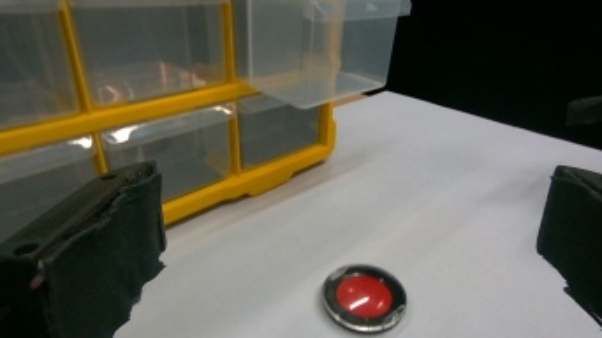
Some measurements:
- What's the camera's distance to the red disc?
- Approximately 280 millimetres.
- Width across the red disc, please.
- It's about 40 millimetres across.
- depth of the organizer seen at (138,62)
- 287 millimetres from the camera.
